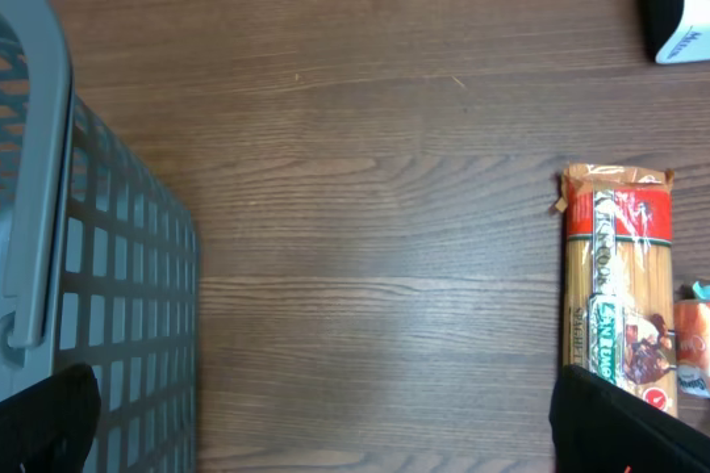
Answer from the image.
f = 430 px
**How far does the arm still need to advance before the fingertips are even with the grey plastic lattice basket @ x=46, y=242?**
7 cm

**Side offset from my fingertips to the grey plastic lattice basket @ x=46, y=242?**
Left by 10 cm

